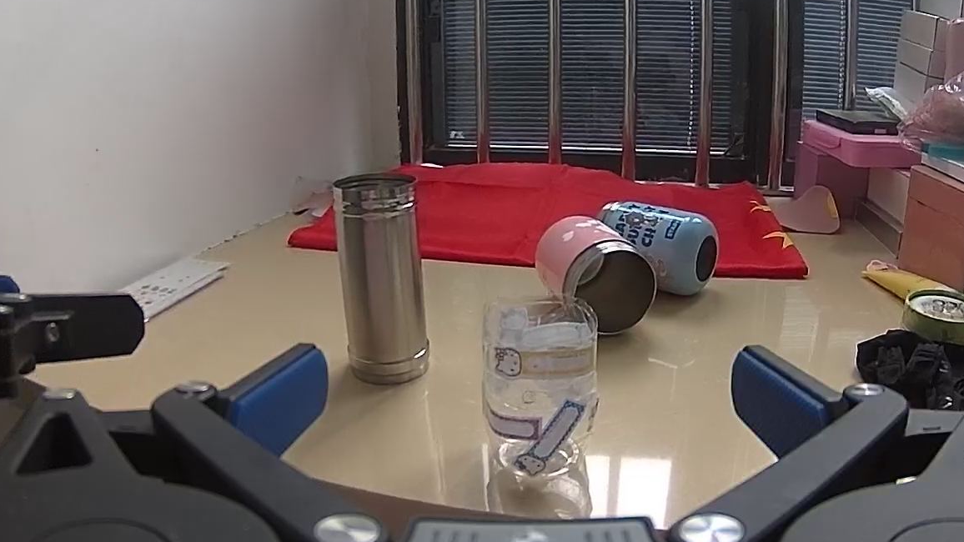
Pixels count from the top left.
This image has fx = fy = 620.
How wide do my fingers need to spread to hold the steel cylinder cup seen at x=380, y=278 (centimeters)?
The steel cylinder cup seen at x=380, y=278: about 6 cm.

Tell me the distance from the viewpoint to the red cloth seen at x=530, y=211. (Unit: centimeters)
83 cm, roughly.

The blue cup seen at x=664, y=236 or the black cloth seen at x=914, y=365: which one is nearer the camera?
Pretty sure it's the black cloth.

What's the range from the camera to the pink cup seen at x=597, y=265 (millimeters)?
The pink cup seen at x=597, y=265 sits about 507 mm away.

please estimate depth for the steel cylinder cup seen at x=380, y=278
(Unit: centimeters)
43 cm, roughly.

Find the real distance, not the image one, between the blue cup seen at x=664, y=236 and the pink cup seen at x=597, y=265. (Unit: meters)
Approximately 0.11 m.

